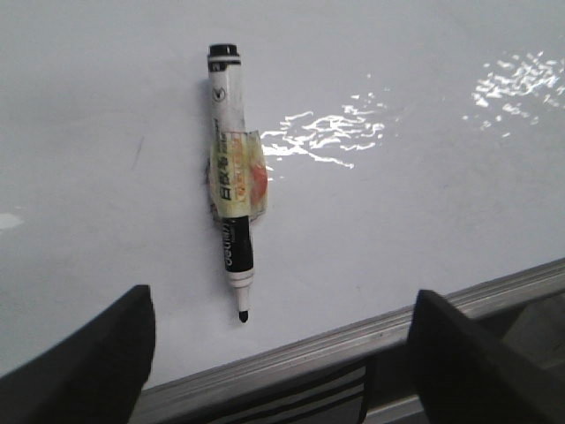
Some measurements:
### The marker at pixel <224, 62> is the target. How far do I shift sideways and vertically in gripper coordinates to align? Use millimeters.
Shift 24 mm left and 59 mm up.

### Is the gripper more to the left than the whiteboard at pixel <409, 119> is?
Yes

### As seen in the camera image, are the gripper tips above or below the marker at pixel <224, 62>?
In the camera image, the gripper tips are below the marker at pixel <224, 62>.

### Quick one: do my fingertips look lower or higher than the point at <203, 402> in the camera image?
The fingertips are higher in the camera image.

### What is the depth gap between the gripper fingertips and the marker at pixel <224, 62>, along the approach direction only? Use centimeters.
10.2 cm in the pointing direction.

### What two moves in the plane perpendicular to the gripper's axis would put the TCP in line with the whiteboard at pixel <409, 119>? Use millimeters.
Shift 72 mm right and 26 mm up.

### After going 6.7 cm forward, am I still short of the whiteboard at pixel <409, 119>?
Yes

